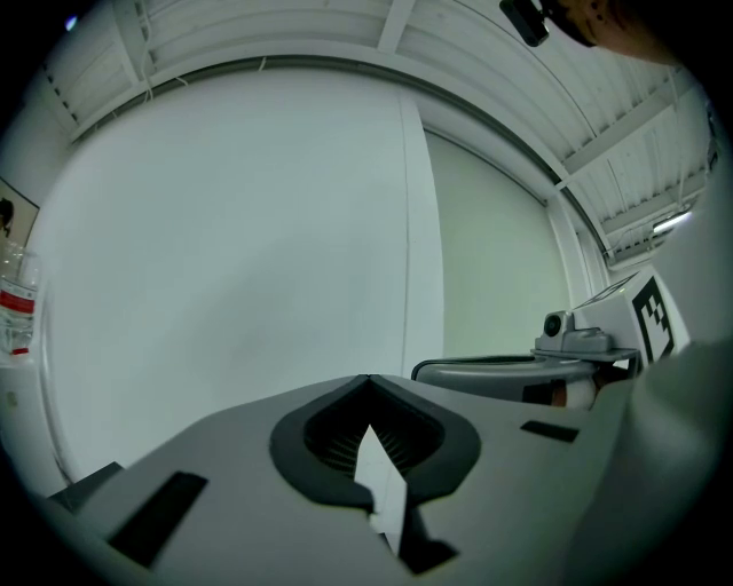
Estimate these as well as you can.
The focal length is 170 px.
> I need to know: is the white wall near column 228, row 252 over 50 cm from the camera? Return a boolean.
False
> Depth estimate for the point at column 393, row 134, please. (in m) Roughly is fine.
0.49 m.
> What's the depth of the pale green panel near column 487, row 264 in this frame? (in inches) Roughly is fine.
27 in.
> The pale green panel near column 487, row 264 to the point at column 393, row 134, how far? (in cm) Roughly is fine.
65 cm.
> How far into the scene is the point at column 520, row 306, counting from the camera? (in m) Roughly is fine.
0.69 m.
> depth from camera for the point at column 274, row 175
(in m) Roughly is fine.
0.34 m.
